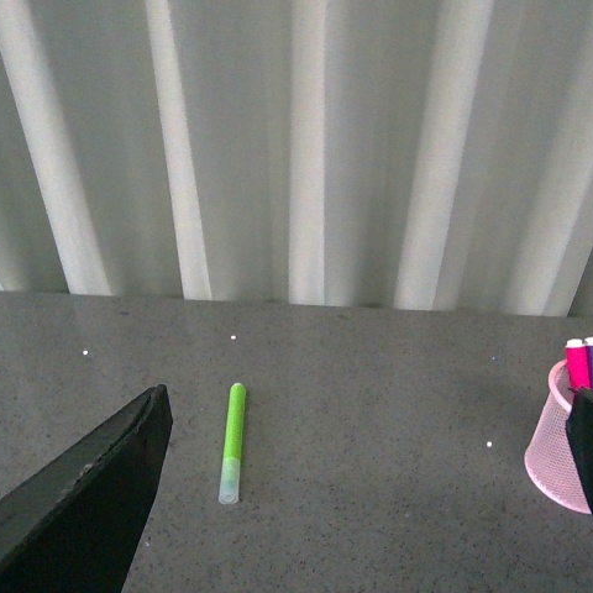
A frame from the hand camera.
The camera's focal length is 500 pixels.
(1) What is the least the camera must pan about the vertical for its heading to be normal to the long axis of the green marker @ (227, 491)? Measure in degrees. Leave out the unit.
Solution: 88
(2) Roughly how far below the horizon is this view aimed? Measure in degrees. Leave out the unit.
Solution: 30
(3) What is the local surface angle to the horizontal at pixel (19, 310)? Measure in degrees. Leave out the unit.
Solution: 0
